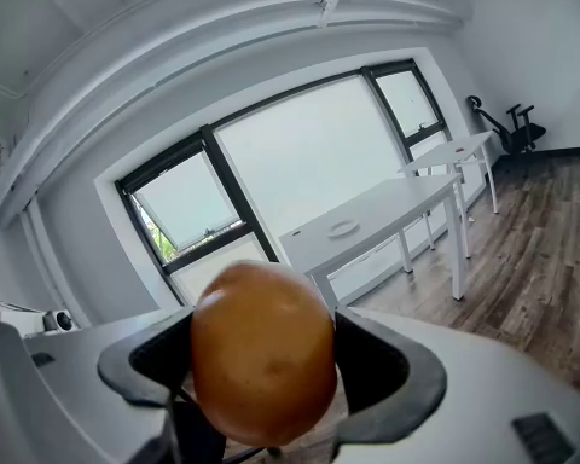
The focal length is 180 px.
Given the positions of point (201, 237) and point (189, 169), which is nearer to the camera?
point (189, 169)

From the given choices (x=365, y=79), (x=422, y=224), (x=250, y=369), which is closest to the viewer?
(x=250, y=369)

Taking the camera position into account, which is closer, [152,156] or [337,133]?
[152,156]

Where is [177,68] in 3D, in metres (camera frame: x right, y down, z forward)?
(-0.601, -0.912, 0.661)

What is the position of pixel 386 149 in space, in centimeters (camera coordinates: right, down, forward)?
(98.1, -79.9, 164.9)

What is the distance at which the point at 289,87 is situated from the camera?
1246mm

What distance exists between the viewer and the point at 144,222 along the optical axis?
123.3cm

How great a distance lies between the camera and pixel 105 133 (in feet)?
2.530

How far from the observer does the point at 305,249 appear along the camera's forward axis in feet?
2.660

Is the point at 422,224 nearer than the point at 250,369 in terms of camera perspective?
No

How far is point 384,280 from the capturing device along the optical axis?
4.773ft

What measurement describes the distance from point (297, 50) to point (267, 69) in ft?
1.029

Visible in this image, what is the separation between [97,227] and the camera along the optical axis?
0.879 metres

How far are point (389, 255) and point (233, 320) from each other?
5.876ft

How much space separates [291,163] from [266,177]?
24.4 centimetres

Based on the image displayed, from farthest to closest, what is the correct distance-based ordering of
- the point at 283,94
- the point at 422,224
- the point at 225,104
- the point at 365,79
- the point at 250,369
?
the point at 422,224 → the point at 365,79 → the point at 283,94 → the point at 225,104 → the point at 250,369

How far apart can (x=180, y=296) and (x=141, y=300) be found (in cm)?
35.2

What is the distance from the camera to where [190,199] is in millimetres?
1372

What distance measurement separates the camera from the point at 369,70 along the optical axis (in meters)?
1.375

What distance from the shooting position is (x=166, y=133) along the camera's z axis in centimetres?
94.9

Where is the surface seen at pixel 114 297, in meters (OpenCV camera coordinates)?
(-1.305, 0.545, 0.983)

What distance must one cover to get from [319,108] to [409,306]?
171.1 centimetres

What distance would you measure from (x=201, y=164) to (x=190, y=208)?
1.257ft
